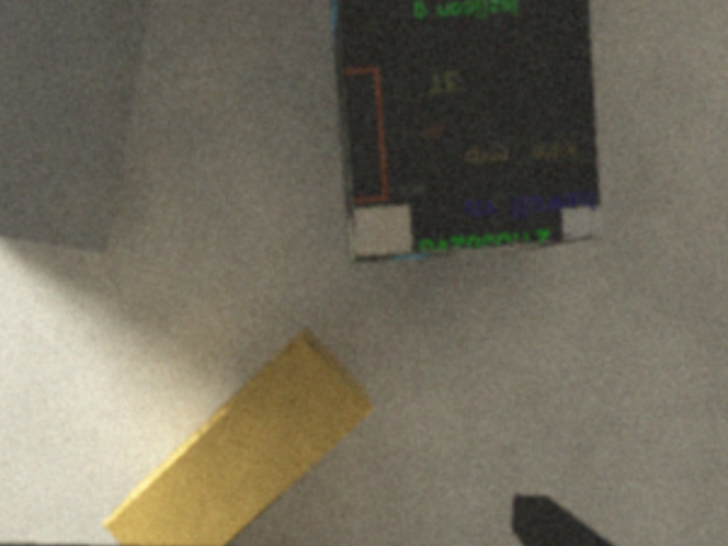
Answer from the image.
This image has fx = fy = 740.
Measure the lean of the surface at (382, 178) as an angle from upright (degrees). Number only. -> 90
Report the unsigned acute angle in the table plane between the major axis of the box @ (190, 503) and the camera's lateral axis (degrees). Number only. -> 43
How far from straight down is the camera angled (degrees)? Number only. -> 3
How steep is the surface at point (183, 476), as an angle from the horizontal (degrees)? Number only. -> 0
